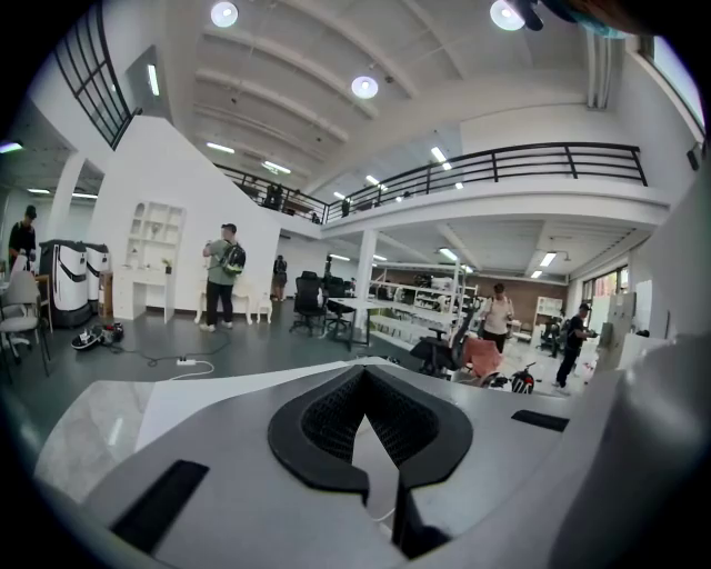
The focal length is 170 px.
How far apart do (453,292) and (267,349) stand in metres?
2.849

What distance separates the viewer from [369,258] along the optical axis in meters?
3.725

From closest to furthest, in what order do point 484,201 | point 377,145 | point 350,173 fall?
1. point 484,201
2. point 377,145
3. point 350,173

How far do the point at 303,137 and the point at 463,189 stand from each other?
223.95 inches

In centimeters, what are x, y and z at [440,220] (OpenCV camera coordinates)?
(135.6, -107.1, 256.6)

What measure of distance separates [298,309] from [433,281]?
244.6 centimetres

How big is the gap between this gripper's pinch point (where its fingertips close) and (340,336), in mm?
3191

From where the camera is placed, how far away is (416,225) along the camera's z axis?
9.702 feet

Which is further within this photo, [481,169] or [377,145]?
[377,145]

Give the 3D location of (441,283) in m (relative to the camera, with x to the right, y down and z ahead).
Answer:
(1.375, -0.005, 2.659)

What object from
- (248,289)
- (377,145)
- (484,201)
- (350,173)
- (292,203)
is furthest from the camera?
(350,173)

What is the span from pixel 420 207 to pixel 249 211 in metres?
3.242

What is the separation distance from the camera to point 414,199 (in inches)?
109.20

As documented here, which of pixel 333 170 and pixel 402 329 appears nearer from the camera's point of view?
pixel 402 329

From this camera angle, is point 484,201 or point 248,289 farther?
point 248,289

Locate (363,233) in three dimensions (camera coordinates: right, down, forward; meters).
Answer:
(0.098, -1.179, 3.832)

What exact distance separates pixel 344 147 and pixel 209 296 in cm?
602.1

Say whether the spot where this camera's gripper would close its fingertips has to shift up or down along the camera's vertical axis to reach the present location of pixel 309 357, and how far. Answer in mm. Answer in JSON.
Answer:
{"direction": "down", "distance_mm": 940}

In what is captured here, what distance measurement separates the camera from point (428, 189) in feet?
9.537

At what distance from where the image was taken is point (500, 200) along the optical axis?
5.993 ft

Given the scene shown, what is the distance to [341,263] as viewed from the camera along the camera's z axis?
7.302 metres

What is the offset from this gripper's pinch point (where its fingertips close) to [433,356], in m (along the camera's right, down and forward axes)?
(0.746, 0.680, 1.445)

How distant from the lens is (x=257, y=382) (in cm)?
44.9

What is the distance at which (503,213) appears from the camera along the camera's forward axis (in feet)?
5.958

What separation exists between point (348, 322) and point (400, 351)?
4.315ft

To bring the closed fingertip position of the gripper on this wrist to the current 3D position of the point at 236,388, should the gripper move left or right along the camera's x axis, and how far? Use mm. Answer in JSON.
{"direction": "left", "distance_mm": 385}

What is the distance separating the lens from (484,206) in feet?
6.558
